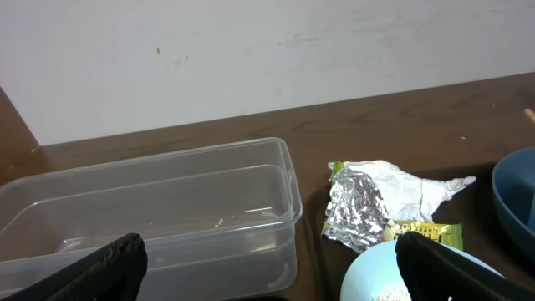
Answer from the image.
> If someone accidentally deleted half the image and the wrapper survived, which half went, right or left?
Left
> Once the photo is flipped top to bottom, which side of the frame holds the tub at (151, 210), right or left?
Left
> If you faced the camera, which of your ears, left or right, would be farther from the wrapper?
Right
